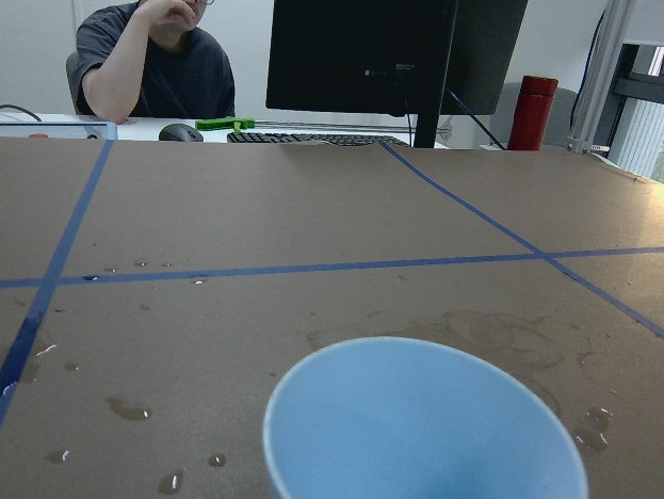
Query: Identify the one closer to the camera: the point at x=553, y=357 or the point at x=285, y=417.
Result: The point at x=285, y=417.
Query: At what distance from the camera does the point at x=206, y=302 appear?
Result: 32.5 cm.
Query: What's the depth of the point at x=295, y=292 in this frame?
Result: 34.7 cm.
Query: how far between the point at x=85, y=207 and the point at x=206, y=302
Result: 20.1 cm.
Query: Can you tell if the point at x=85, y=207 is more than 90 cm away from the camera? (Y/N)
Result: N.
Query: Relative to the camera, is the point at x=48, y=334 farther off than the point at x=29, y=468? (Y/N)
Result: Y.
